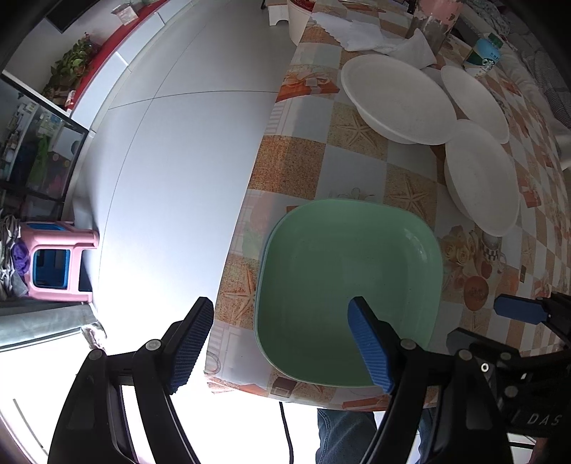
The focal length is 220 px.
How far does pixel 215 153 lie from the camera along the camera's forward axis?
84.2 cm

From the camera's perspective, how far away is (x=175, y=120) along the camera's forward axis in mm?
873

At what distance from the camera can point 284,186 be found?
0.598 ft

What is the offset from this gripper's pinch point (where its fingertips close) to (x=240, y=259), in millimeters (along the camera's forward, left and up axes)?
(50, 33, 21)

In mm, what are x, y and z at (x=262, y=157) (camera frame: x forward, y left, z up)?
(189, 16, 76)

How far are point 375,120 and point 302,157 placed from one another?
0.233ft

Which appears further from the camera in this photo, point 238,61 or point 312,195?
point 238,61

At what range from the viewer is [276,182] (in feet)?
0.601

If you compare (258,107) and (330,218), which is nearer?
(330,218)

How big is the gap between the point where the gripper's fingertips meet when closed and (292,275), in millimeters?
44

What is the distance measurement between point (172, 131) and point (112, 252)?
0.655 m

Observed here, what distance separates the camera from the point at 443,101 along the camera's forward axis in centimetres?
14.6

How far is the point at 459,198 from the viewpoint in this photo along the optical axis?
14.7 centimetres

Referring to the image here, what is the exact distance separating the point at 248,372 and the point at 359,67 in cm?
30.2

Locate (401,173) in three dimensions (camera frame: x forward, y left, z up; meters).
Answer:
(0.177, -0.112, 0.065)

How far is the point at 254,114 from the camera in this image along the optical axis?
33.06 inches

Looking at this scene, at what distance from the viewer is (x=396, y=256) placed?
167mm

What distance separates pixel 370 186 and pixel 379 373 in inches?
6.03

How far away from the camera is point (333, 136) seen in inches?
7.22

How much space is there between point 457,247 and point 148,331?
109.4 cm

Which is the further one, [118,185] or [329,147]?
[118,185]

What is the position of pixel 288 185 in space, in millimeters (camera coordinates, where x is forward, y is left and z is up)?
(182, -6, 48)

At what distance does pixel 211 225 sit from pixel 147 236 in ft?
1.049

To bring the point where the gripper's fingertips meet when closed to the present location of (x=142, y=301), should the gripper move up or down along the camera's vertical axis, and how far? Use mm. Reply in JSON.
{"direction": "down", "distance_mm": 227}

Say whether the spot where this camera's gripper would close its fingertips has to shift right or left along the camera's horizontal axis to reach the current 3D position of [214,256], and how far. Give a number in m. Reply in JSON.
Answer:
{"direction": "left", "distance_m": 0.254}
